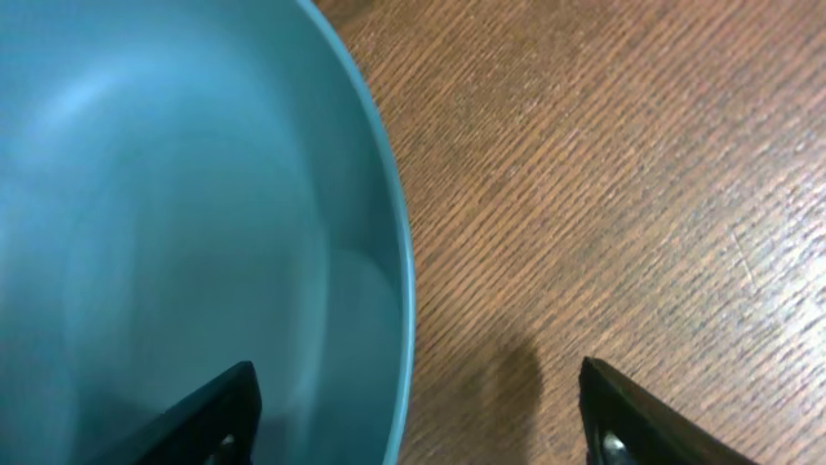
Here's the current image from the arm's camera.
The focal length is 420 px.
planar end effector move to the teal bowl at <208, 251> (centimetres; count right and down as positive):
[-7.0, -0.4]
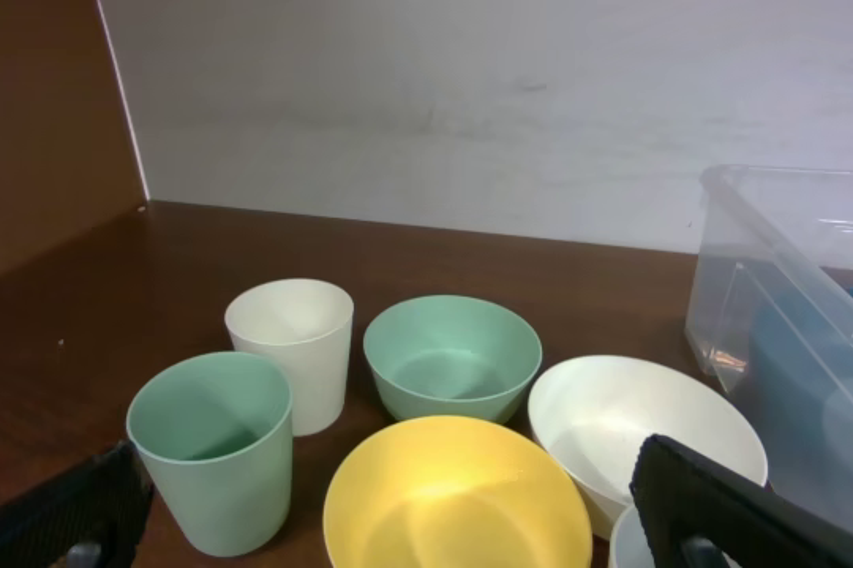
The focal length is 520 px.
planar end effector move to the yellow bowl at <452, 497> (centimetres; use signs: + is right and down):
[3.2, 16.1]
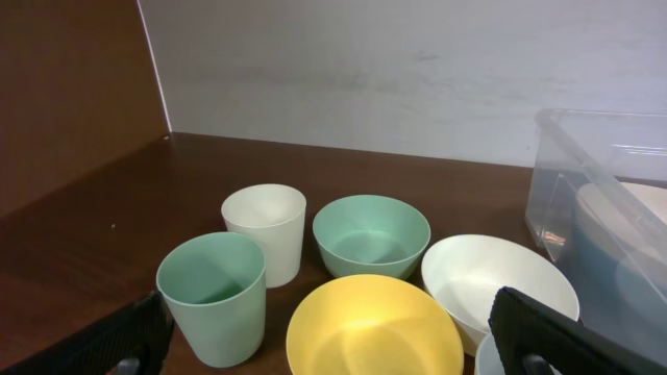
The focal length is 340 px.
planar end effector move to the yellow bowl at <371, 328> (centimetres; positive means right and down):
[3.2, 16.1]
